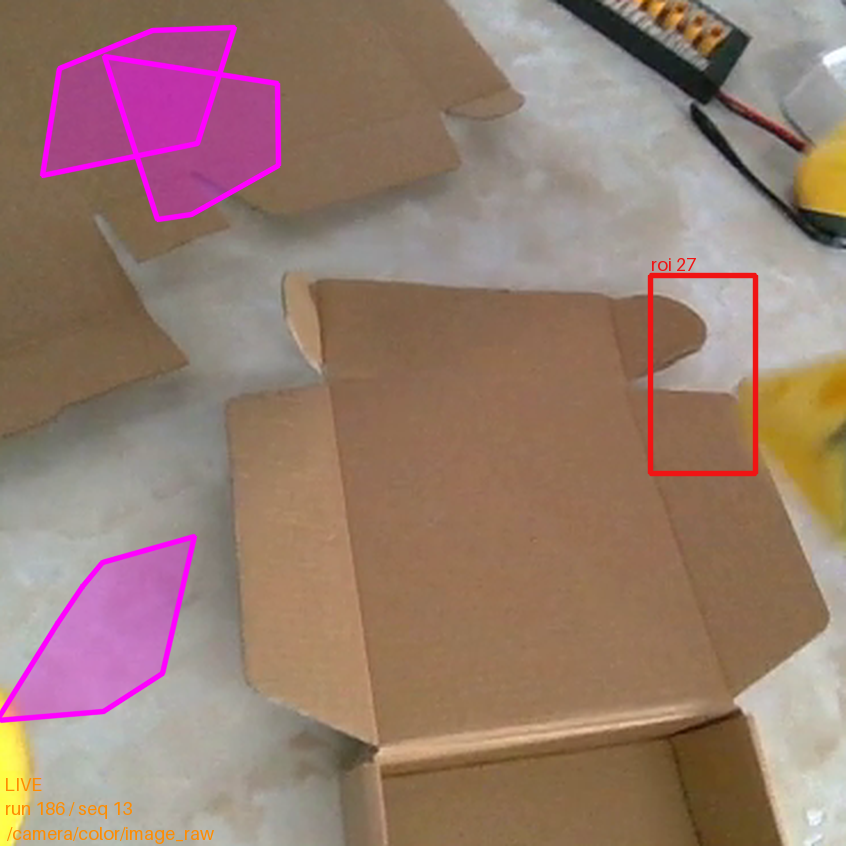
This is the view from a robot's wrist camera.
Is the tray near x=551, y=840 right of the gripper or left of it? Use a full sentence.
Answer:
The lateral correction needed for the tray near x=551, y=840 is to the right.
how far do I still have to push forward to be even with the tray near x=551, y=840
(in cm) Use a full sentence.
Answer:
The gripper's remaining advance to be level with the tray near x=551, y=840 is 17.2 centimeters.
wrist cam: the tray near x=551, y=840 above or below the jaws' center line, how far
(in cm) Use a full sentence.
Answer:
From the hand camera's perspective, the tray near x=551, y=840 is offset from the gripper centerline by 23.1 centimeters down.
